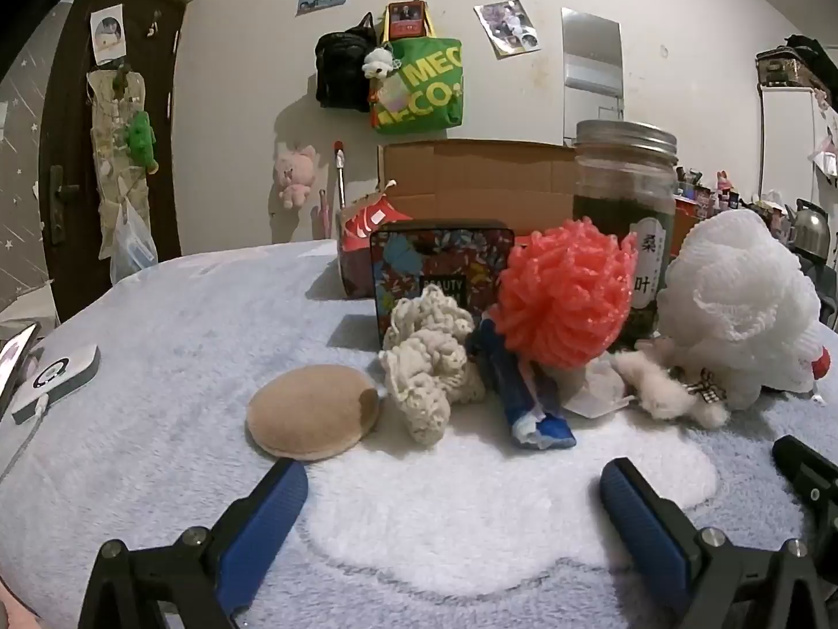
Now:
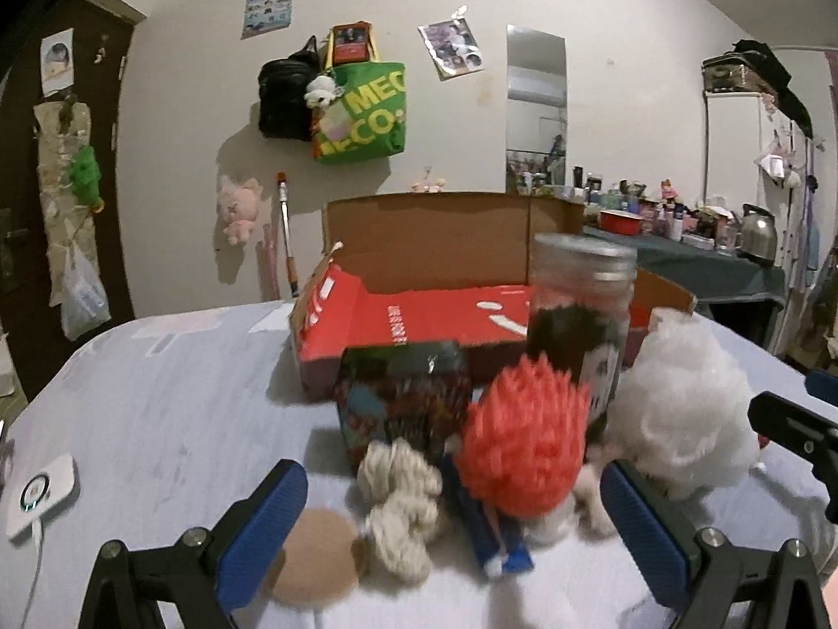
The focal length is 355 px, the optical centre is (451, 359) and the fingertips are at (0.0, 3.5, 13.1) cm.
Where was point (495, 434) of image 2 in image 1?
[533, 248]
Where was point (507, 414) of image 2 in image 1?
[547, 236]
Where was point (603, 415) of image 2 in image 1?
[652, 303]
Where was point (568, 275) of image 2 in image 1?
[607, 151]
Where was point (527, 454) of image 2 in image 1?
[567, 262]
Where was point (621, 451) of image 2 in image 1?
[673, 343]
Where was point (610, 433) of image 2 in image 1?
[660, 322]
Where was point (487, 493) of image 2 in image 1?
[523, 335]
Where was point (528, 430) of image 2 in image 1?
[569, 240]
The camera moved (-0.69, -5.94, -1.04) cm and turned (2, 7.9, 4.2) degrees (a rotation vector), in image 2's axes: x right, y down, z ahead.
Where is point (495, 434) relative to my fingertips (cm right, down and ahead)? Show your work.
Same point in image 1: (533, 248)
Lens distortion: small
Corrected for the turn = (533, 248) rotated by (-2, -7.9, -4.2) degrees = (475, 260)
Parallax in y = 260 - 434 = -174 px
Pixels from centre = 260 - 359 = -99 px
Depth = (focal length * move down - pixels from centre * move ahead) / parallax = (355 * (-5.94) - (-99) * (-1.04)) / (-174) = (-2108.7 - 102.96) / (-174) = -2211.66 / (-174) = 12.7 cm
Right of the camera = (x - centre x) * depth / focal length = (495 - 451) * 12.7 / 355 = 1.6 cm
Down from the camera = (y - centre y) * depth / focal length = (434 - 359) * 12.7 / 355 = 2.7 cm
Offset = (right, down, depth) - fingertips = (1.6, 2.7, 12.7) - (0.0, 3.5, 13.1) = (1.6, -0.8, -0.4) cm
Between the fingers? yes
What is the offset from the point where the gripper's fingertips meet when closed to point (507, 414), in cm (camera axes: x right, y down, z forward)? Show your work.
Same point in image 1: (547, 236)
Lens distortion: small
Corrected for the turn = (547, 236) rotated by (-2, -7.9, -4.2) degrees = (487, 248)
Parallax in y = 248 - 414 = -166 px
Pixels from centre = 248 - 359 = -111 px
Depth = (focal length * move down - pixels from centre * move ahead) / parallax = (355 * (-5.94) - (-111) * (-1.04)) / (-166) = (-2108.7 - 115.44) / (-166) = -2224.14 / (-166) = 13.4 cm
Right of the camera = (x - centre x) * depth / focal length = (507 - 451) * 13.4 / 355 = 2.1 cm
Down from the camera = (y - centre y) * depth / focal length = (414 - 359) * 13.4 / 355 = 2.1 cm
Offset = (right, down, depth) - fingertips = (2.1, 2.1, 13.4) - (0.0, 3.5, 13.1) = (2.1, -1.4, 0.3) cm
Between the fingers? maybe
